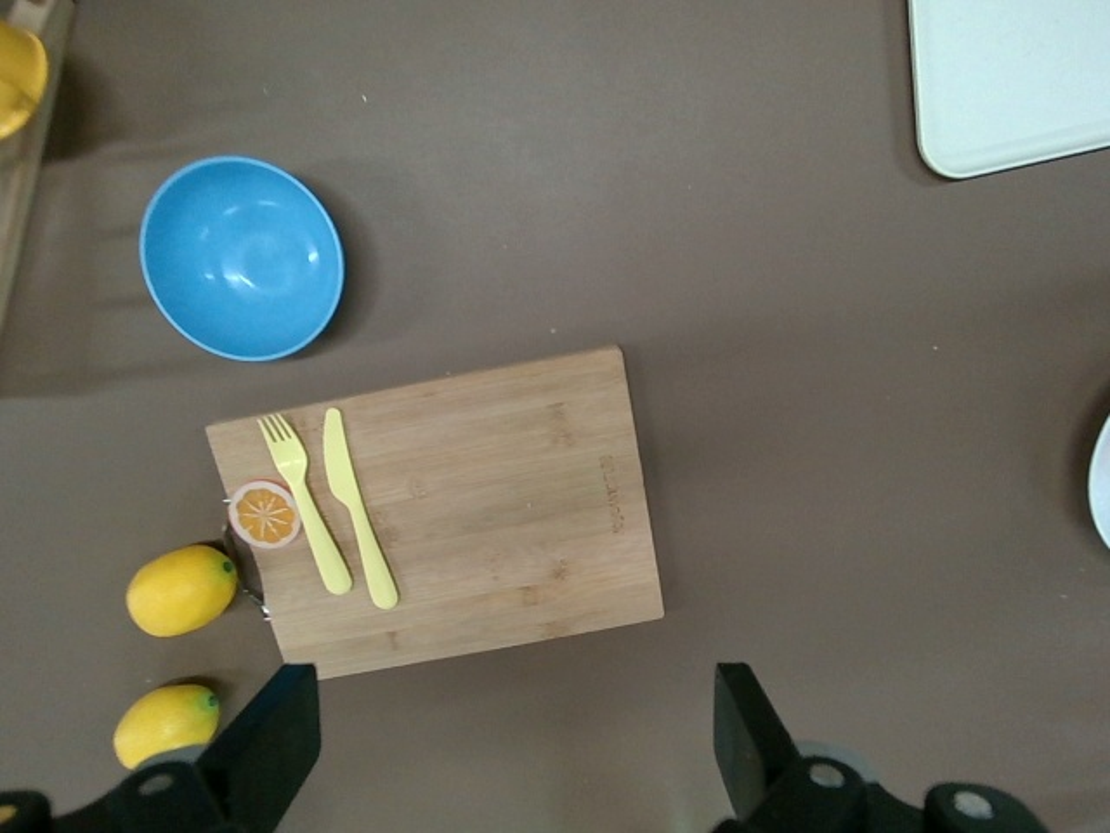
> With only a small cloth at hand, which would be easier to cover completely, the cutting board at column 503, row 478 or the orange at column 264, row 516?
the orange
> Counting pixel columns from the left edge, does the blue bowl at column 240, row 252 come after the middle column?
no
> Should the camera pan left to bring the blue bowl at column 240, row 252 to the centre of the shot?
yes
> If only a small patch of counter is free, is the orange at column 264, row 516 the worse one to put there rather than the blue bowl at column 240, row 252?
no
